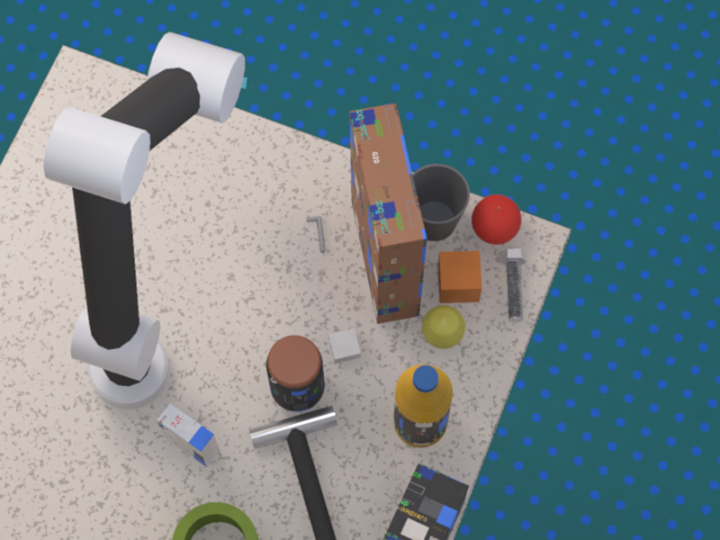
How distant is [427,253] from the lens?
2.166 meters

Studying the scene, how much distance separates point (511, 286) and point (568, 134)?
1.199 m

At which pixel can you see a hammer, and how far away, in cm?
(302, 460), 204.0 cm

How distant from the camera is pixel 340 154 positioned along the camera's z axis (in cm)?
221.7

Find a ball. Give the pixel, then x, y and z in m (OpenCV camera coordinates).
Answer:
[443, 327], at (0.106, 0.073, 2.070)

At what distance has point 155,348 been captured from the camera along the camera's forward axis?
2.012 meters

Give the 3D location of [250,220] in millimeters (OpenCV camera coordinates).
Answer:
(-147, -67, 2183)

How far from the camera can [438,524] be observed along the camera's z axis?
6.401 ft

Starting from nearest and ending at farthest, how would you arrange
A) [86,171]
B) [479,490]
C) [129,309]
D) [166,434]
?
[86,171] < [129,309] < [166,434] < [479,490]

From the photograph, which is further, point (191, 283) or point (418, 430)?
point (191, 283)

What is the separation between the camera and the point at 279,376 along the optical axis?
6.515 ft

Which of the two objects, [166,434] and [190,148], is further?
[190,148]

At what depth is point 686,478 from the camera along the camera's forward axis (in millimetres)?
3015

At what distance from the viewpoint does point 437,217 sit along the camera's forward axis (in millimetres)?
2180

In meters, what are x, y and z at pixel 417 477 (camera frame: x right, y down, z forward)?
(0.069, 0.252, 1.972)

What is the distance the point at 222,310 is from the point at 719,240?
1.376 metres

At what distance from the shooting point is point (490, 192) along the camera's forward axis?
10.570 ft

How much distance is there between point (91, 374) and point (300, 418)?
273 millimetres

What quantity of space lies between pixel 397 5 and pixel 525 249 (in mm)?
1320
